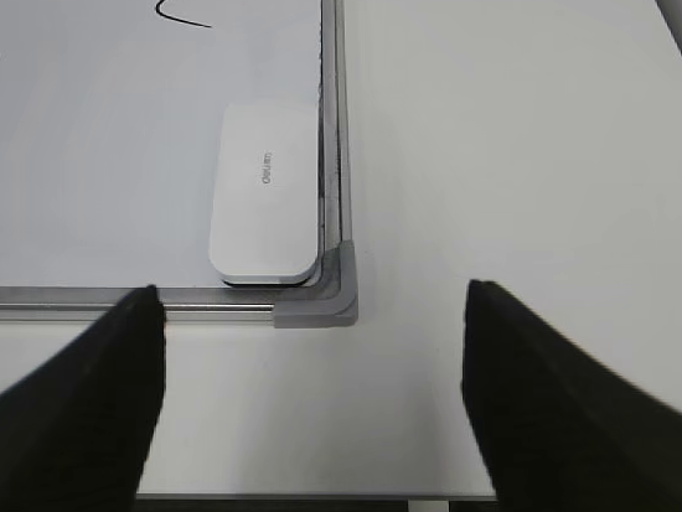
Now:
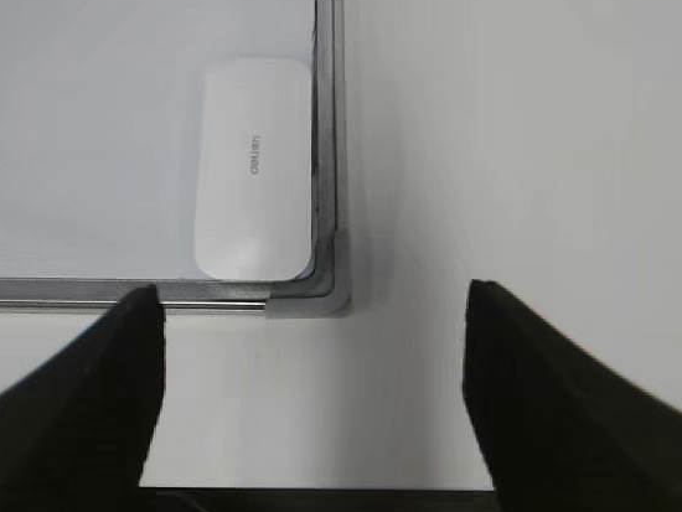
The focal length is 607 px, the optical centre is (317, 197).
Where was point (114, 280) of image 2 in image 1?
[127, 288]
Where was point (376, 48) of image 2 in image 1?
[376, 101]
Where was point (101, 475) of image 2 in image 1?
on the gripper
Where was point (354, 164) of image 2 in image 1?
[357, 192]
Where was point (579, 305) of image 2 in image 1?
[581, 315]
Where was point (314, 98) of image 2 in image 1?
[320, 137]
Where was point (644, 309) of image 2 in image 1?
[645, 319]
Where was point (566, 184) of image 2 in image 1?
[557, 209]
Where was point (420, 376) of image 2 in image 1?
[427, 381]
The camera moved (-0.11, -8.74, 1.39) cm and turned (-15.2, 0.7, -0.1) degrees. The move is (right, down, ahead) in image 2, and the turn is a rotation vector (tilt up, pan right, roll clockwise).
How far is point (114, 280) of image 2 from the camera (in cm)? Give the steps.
In image 1: (127, 288)
Lens distortion: small
Corrected for the turn = (127, 288) rotated by (15.2, -0.7, 0.1) degrees = (120, 126)
Disparity in y = 126 − 280 = -154 px
Pixels from centre = 126 − 197 = -71 px
Depth = (focal length × move down − pixels from centre × move ahead) ÷ disparity = (607 × (-8.74) − (-71) × 1.39) ÷ (-154) = (-5305.18 − (-98.69)) ÷ (-154) = -5206.49 ÷ (-154) = 33.8 cm
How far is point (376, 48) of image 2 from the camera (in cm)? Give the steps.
In image 1: (376, 101)
Lens distortion: small
Corrected for the turn = (376, 101) rotated by (15.2, -0.7, 0.1) degrees = (373, -75)
Disparity in y = -75 − 48 = -123 px
Pixels from centre = -75 − 197 = -272 px
Depth = (focal length × move down − pixels from centre × move ahead) ÷ disparity = (607 × (-8.74) − (-272) × 1.39) ÷ (-123) = (-5305.18 − (-378.08)) ÷ (-123) = -4927.1 ÷ (-123) = 40.1 cm
